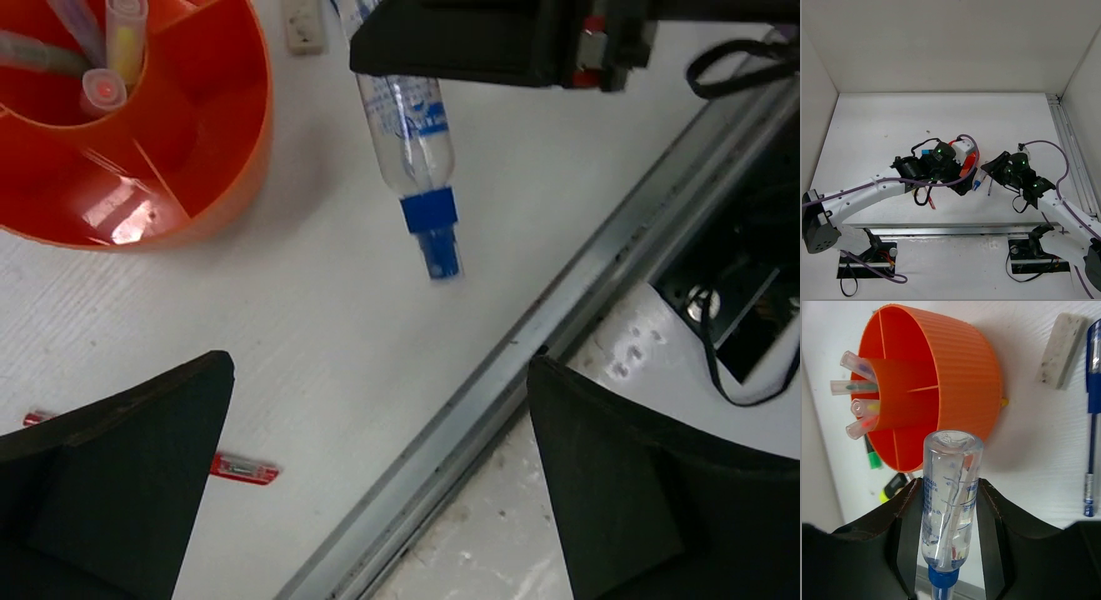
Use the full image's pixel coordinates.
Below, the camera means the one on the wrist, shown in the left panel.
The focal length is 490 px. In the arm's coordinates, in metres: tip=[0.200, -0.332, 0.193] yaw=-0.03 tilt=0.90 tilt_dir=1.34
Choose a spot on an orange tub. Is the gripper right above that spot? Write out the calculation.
Orange tub: at (188, 137)
Going straight down, the gripper lands at: (325, 332)
Gap right in the picture ≈ -0.075 m
Gap up in the picture ≈ 0.106 m
Picture right, in the arm's axes = (cos(yaw), sin(yaw)) = (cos(-0.03), sin(-0.03)) = (1.000, -0.030)
Picture up, in the arm's axes = (-sin(yaw), cos(yaw)) = (0.030, 1.000)
Move = gap right × picture right + gap up × picture up = -0.075 × (1.000, -0.030) + 0.106 × (0.030, 1.000) = (-0.072, 0.108) m
Target = tip + move = (0.200, -0.332) + (-0.072, 0.108) = (0.128, -0.224) m
Distance to move = √((-0.072)² + 0.108²) = 0.130 m
Lined up (within 0.02 m)? 0.130 ≥ 0.02, so no
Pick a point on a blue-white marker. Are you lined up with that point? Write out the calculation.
Blue-white marker: at (406, 120)
Going straight down, the gripper lands at: (325, 332)
Gap right in the picture ≈ 0.019 m
Gap up in the picture ≈ 0.090 m
Picture right, in the arm's axes = (cos(yaw), sin(yaw)) = (cos(-0.03), sin(-0.03)) = (1.000, -0.030)
Picture up, in the arm's axes = (-sin(yaw), cos(yaw)) = (0.030, 1.000)
Move = gap right × picture right + gap up × picture up = 0.019 × (1.000, -0.030) + 0.090 × (0.030, 1.000) = (0.022, 0.089) m
Target = tip + move = (0.200, -0.332) + (0.022, 0.089) = (0.222, -0.243) m
Distance to move = √(0.022² + 0.089²) = 0.092 m
Lined up (within 0.02 m)? 0.092 ≥ 0.02, so no
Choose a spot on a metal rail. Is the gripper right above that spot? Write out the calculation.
Metal rail: at (512, 354)
Going straight down, the gripper lands at: (325, 332)
Gap right in the picture ≈ 0.132 m
Gap up in the picture ≈ -0.018 m
Picture right, in the arm's axes = (cos(yaw), sin(yaw)) = (cos(-0.03), sin(-0.03)) = (1.000, -0.030)
Picture up, in the arm's axes = (-sin(yaw), cos(yaw)) = (0.030, 1.000)
Move = gap right × picture right + gap up × picture up = 0.132 × (1.000, -0.030) + (-0.018) × (0.030, 1.000) = (0.131, -0.022) m
Target = tip + move = (0.200, -0.332) + (0.131, -0.022) = (0.331, -0.354) m
Distance to move = √(0.131² + (-0.022)²) = 0.133 m
Lined up (within 0.02 m)? 0.133 ≥ 0.02, so no
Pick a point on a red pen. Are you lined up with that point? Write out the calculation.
Red pen: at (244, 467)
Going straight down, the gripper lands at: (325, 332)
Gap right in the picture ≈ -0.050 m
Gap up in the picture ≈ -0.085 m
Picture right, in the arm's axes = (cos(yaw), sin(yaw)) = (cos(-0.03), sin(-0.03)) = (1.000, -0.030)
Picture up, in the arm's axes = (-sin(yaw), cos(yaw)) = (0.030, 1.000)
Move = gap right × picture right + gap up × picture up = -0.050 × (1.000, -0.030) + (-0.085) × (0.030, 1.000) = (-0.053, -0.084) m
Target = tip + move = (0.200, -0.332) + (-0.053, -0.084) = (0.147, -0.416) m
Distance to move = √((-0.053)² + (-0.084)²) = 0.099 m
Lined up (within 0.02 m)? 0.099 ≥ 0.02, so no
